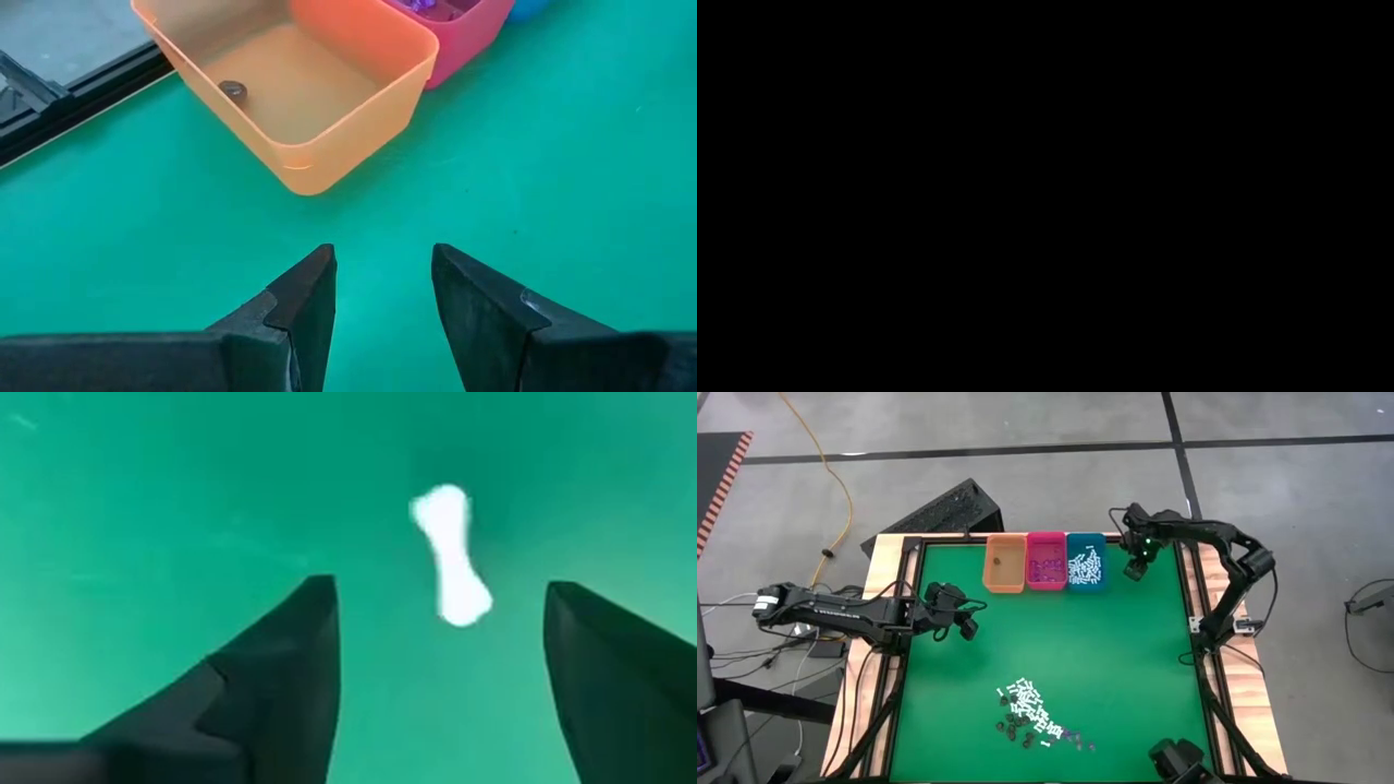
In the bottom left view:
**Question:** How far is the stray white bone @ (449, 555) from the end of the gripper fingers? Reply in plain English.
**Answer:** The Euclidean distance from the gripper fingertips to the stray white bone @ (449, 555) is 0.7 inches.

